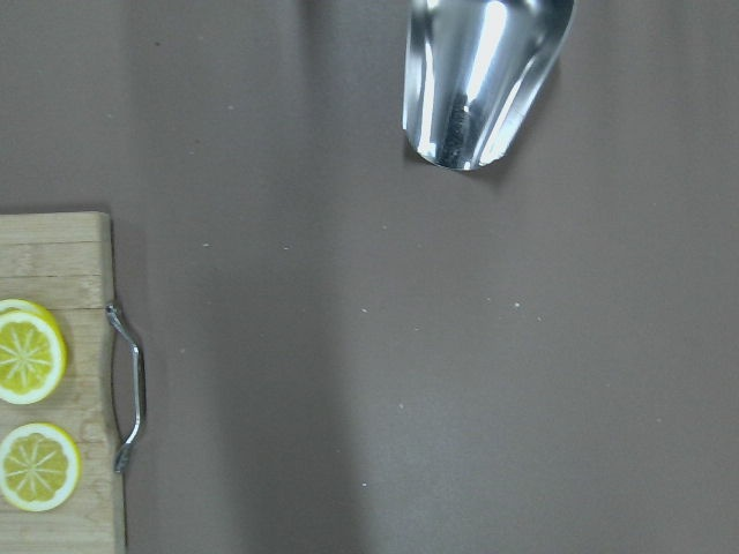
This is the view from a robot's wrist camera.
true distance the surface at (467, 466) to the surface at (21, 22) (millimeters): 439
distance camera to the surface at (522, 286) (millimeters): 360
depth reading for the surface at (21, 22) (millimeters): 374
